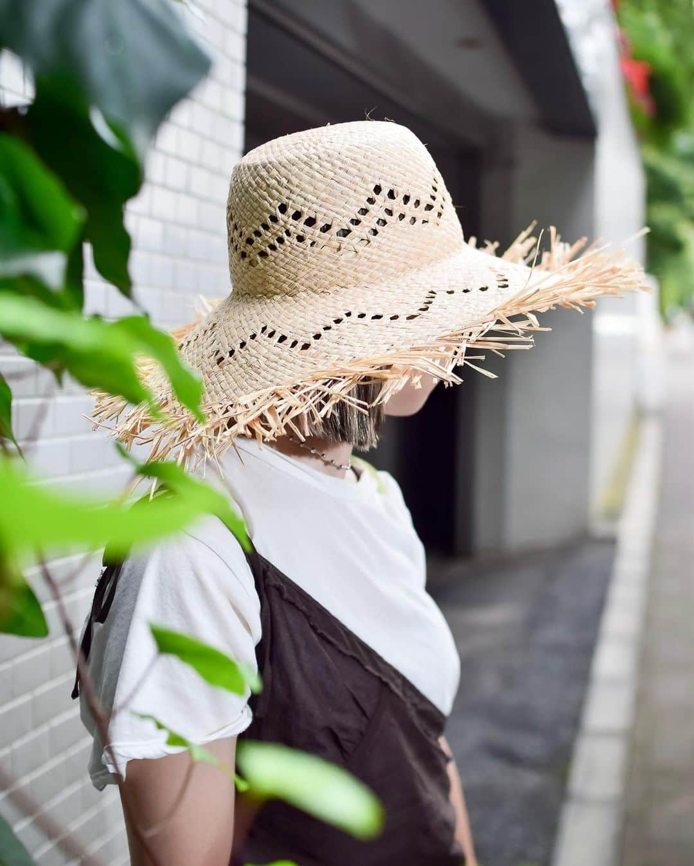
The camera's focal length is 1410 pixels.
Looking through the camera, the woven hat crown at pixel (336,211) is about 1.15 metres away.
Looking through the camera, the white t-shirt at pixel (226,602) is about 1.08 metres away.
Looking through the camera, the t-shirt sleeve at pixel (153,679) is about 1.05 metres away.
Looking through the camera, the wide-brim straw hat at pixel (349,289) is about 1.19 metres away.
